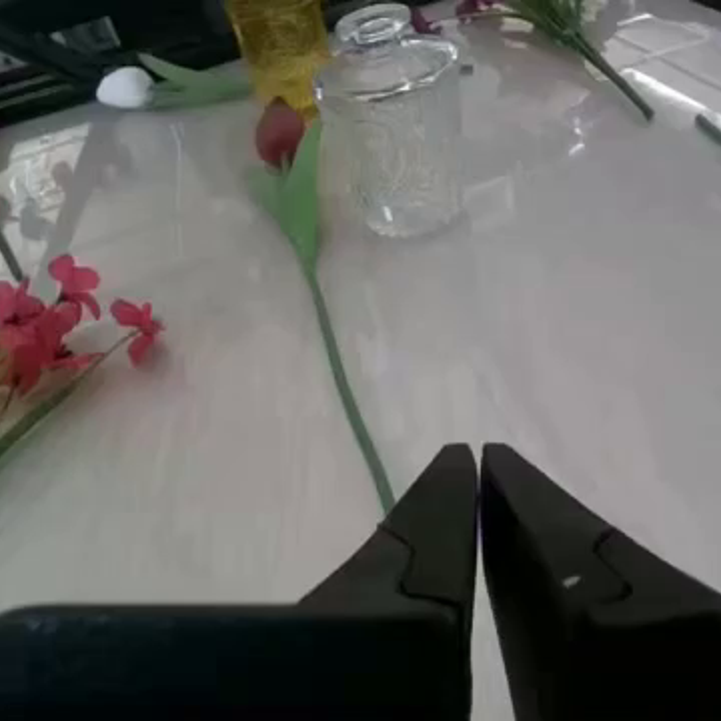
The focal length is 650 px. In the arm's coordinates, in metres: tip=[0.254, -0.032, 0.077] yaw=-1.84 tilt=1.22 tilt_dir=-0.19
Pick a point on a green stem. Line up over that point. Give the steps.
Green stem: pixel (309, 271)
Going straight down, the gripper lands at: (522, 683)
Error right in the picture ≈ -0.079 m
Error up in the picture ≈ 0.195 m
Picture right, in the arm's axes = (cos(yaw), sin(yaw)) = (cos(-1.84), sin(-1.84)) = (-0.266, -0.964)
Picture up, in the arm's axes = (-sin(yaw), cos(yaw)) = (0.964, -0.266)
Move = error right · picture right + error up · picture up = -0.079 · (-0.266, -0.964) + 0.195 · (0.964, -0.266) = (0.209, 0.024) m
New position = tip + move = (0.254, -0.032) + (0.209, 0.024) = (0.463, -0.008) m
Length of the move = √(0.209² + 0.024²) = 0.210 m
Lined up before the move (within 0.02 m)? 0.210 ≥ 0.02, so no
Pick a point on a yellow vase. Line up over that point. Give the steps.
Yellow vase: pixel (281, 37)
Going straight down, the gripper lands at: (522, 683)
Error right in the picture ≈ -0.110 m
Error up in the picture ≈ 0.409 m
Picture right, in the arm's axes = (cos(yaw), sin(yaw)) = (cos(-1.84), sin(-1.84)) = (-0.266, -0.964)
Picture up, in the arm's axes = (-sin(yaw), cos(yaw)) = (0.964, -0.266)
Move = error right · picture right + error up · picture up = -0.110 · (-0.266, -0.964) + 0.409 · (0.964, -0.266) = (0.424, -0.003) m
New position = tip + move = (0.254, -0.032) + (0.424, -0.003) = (0.678, -0.035) m
Length of the move = √(0.424² + (-0.003)²) = 0.424 m
Lined up before the move (within 0.02 m)? 0.424 ≥ 0.02, so no
